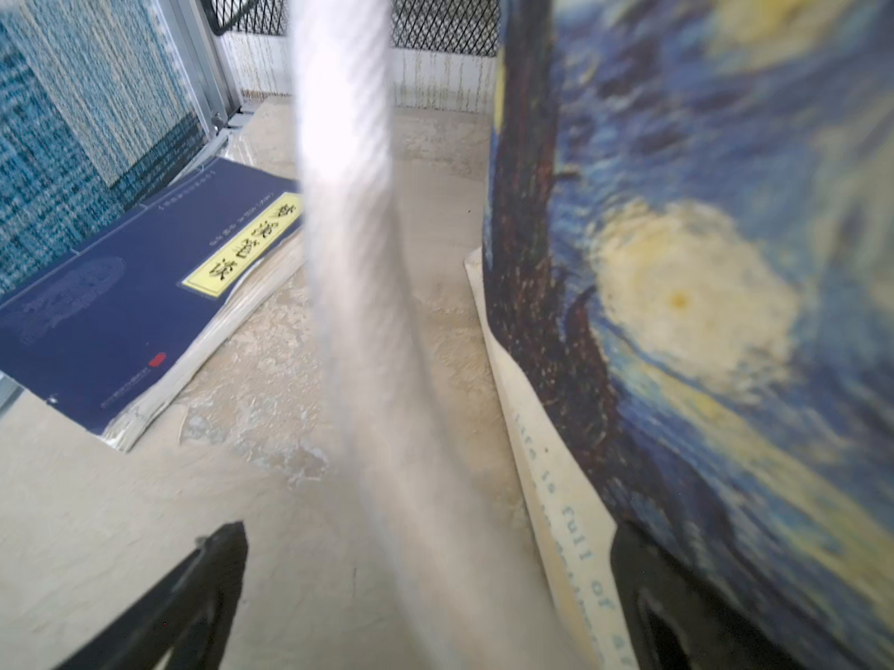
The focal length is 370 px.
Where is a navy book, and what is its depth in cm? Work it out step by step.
Position in the image: (114, 302)
Edge pixels: (35, 395), (251, 165)
Span in the image = √((251 − 35)² + (395 − 165)²) = 316 px
True span ≈ 18.9 cm
Depth = focal length × true span / span in the image = 370 × 18.9 / 316 = 22.1 cm
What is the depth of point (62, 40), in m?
0.26
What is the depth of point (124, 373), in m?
0.18
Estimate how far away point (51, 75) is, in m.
0.26
